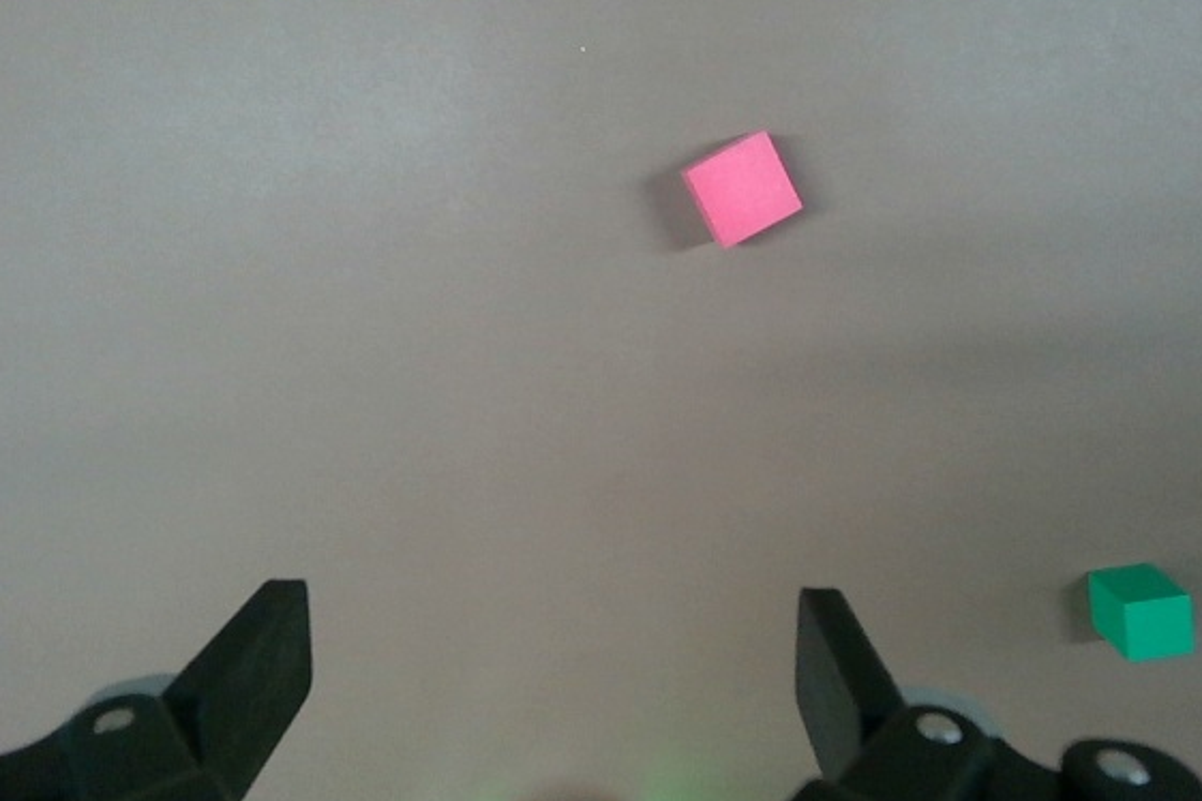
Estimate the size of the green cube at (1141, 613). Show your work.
Physical span ~ 7.1 cm
Edges: (1135, 564), (1148, 657)
Span in the image = sqrt((1148 - 1135)**2 + (657 - 564)**2) = 94 px
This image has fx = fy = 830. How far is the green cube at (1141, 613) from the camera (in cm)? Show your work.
Distance = focal length * physical span / span in the image = 830 * 7.1 / 94 = 62.7 cm
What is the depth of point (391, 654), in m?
0.699
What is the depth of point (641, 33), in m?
0.599
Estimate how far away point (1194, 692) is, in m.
0.685
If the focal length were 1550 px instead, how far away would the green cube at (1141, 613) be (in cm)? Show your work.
Distance = focal length * physical span / span in the image = 1550 * 7.1 / 94 = 117.1 cm
